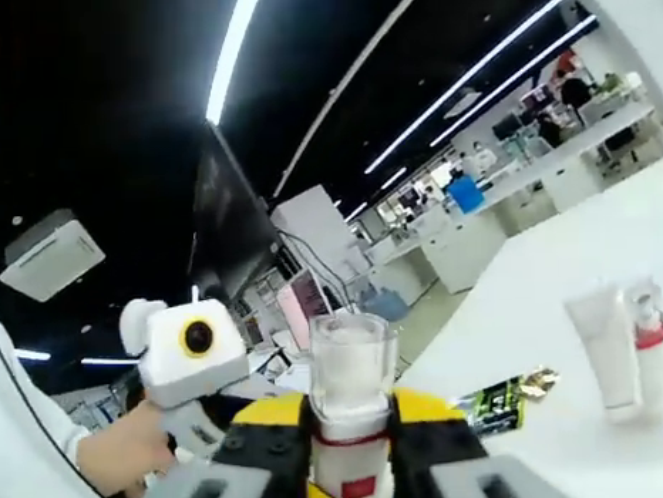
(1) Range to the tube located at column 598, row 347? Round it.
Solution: 18cm
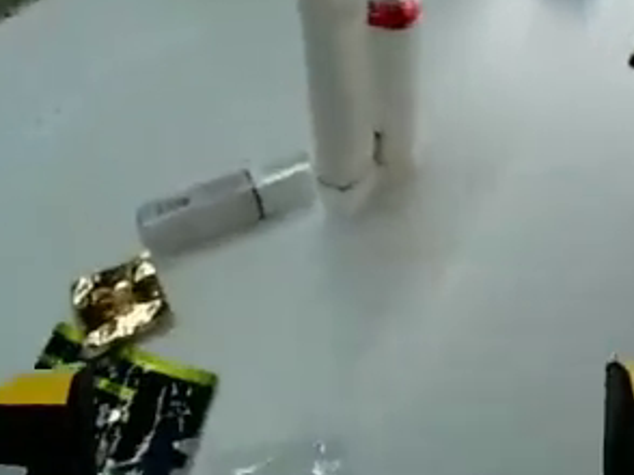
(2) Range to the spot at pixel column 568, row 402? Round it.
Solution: 21cm
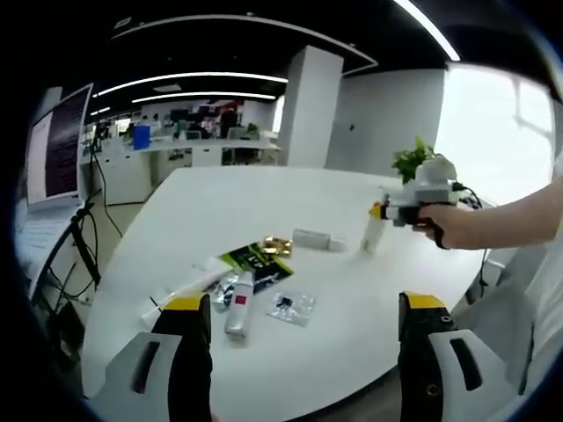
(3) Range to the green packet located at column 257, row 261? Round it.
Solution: 35cm
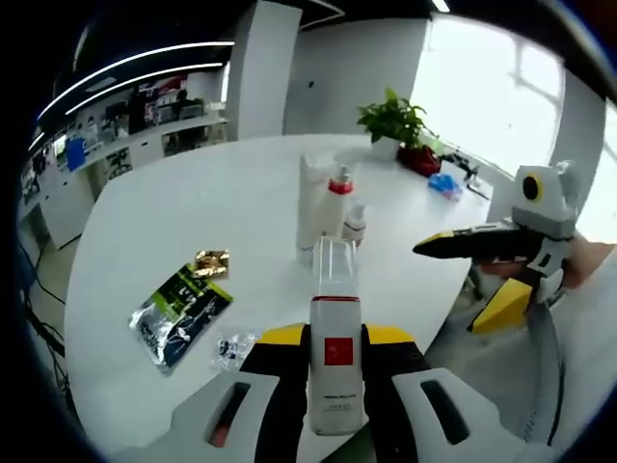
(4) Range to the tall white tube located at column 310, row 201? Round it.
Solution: 27cm
